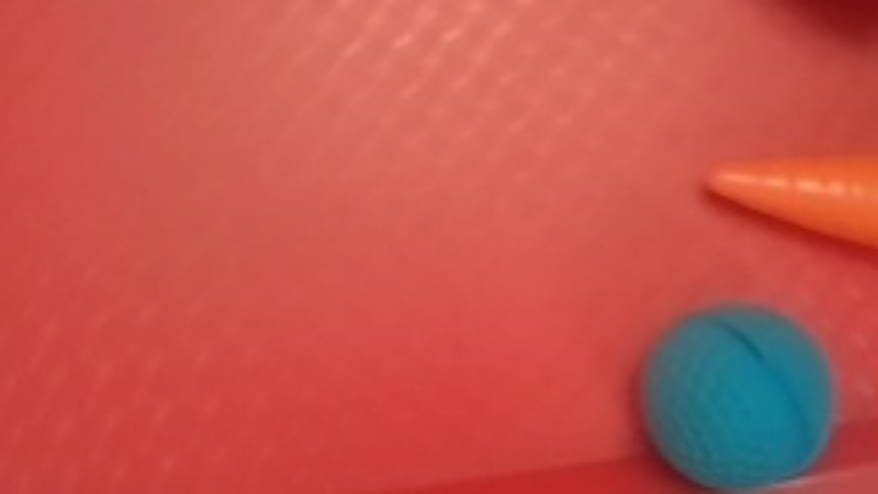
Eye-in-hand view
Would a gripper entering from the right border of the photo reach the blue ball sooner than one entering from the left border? yes
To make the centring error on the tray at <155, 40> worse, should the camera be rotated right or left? right
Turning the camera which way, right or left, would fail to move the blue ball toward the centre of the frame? left
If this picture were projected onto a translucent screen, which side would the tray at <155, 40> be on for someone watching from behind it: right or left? right
